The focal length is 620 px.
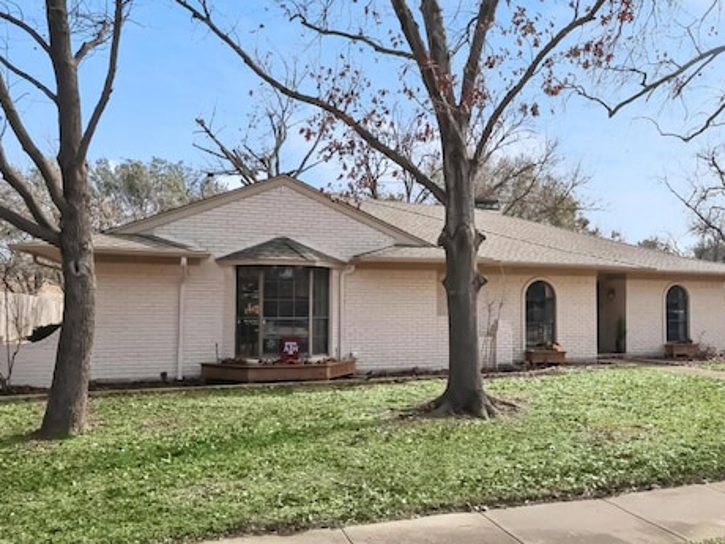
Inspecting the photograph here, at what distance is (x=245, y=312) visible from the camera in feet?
42.0

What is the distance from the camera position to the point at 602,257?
1656 cm

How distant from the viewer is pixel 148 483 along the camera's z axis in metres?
5.43

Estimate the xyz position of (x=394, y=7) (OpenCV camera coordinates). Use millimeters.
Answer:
(477, -3882, 9227)

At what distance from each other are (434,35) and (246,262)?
18.7ft

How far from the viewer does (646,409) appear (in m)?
8.93

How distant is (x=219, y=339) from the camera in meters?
12.8

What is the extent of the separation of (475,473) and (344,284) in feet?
27.3

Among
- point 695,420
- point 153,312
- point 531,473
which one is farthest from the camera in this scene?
point 153,312

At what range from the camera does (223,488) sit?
5.27 m

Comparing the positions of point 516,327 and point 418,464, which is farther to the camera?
point 516,327

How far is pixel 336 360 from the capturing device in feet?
42.9

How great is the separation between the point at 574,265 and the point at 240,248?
26.9 feet

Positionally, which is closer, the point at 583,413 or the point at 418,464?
the point at 418,464

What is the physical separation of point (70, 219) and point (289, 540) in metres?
5.24

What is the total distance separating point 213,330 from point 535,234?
32.9 ft

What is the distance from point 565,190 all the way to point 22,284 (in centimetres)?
2818

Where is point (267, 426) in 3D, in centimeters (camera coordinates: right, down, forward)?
(-120, 195, 784)

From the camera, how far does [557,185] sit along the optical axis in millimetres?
33490

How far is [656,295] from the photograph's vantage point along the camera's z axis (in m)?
17.6

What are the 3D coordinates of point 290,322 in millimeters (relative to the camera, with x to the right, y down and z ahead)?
(-1480, 1048, 12892)

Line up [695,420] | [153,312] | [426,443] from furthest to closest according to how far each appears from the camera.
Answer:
[153,312]
[695,420]
[426,443]

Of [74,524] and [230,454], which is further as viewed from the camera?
[230,454]
